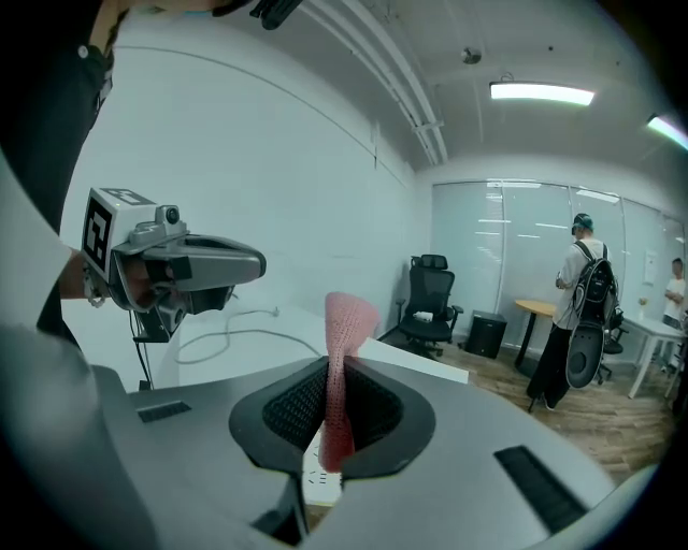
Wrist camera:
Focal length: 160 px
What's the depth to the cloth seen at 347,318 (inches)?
The depth is 4.5 in.

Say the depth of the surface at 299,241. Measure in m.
The camera is 0.986 m from the surface at 299,241.

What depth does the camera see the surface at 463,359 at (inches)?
62.9 in from the camera.

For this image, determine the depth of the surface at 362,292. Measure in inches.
Its depth is about 61.9 in.

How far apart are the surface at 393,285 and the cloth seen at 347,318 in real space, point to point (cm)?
Estimated: 211.1 cm.

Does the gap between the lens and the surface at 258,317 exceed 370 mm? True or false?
True.

